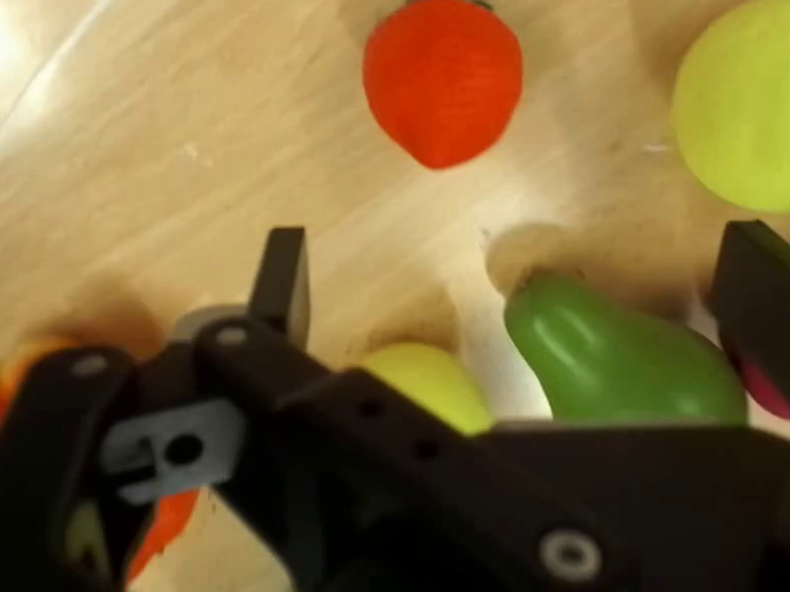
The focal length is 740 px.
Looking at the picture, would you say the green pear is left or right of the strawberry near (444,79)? right
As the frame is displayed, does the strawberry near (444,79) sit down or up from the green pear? up
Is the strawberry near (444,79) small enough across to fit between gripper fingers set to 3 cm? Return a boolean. False
